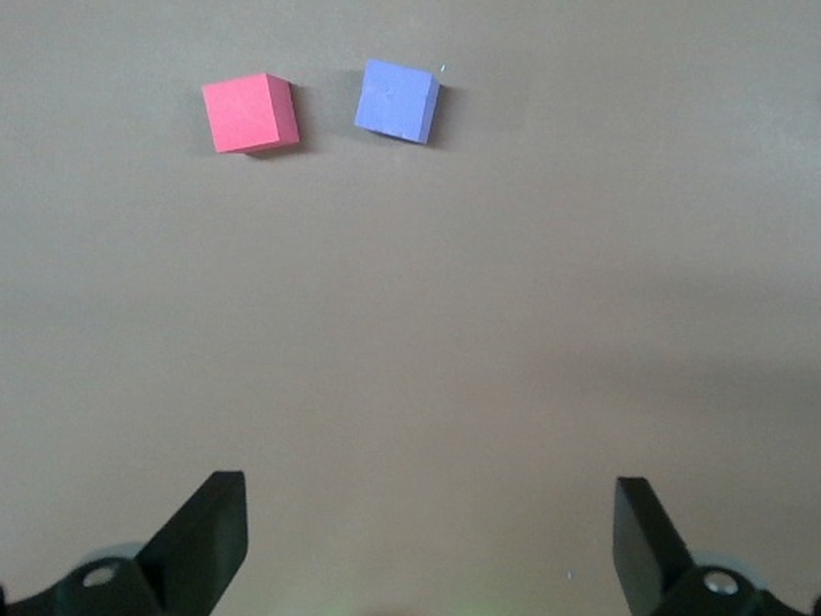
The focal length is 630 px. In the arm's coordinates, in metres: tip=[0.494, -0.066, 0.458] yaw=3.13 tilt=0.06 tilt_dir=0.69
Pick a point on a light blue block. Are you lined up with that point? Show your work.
Light blue block: pixel (398, 96)
Spot straight below the gripper: (483, 274)
Error right in the picture ≈ -0.070 m
Error up in the picture ≈ 0.164 m
Picture right, in the arm's axes = (cos(yaw), sin(yaw)) = (cos(3.13), sin(3.13)) = (-1.000, 0.012)
Picture up, in the arm's axes = (-sin(yaw), cos(yaw)) = (-0.012, -1.000)
Move = error right × picture right + error up × picture up = -0.070 × (-1.000, 0.012) + 0.164 × (-0.012, -1.000) = (0.068, -0.165) m
New position = tip + move = (0.494, -0.066) + (0.068, -0.165) = (0.562, -0.231) m
Length of the move = √(0.068² + (-0.165)²) = 0.178 m
Lined up (within 0.02 m)? 0.178 ≥ 0.02, so no
